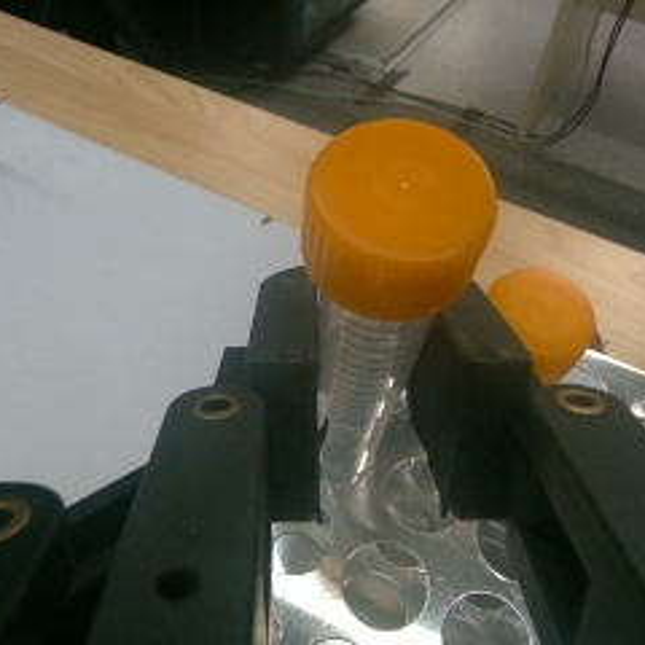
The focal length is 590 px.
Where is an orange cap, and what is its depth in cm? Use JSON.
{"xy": [399, 219], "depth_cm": 5.6}
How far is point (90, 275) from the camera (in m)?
0.277
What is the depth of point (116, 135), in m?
0.375
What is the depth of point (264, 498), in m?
0.059
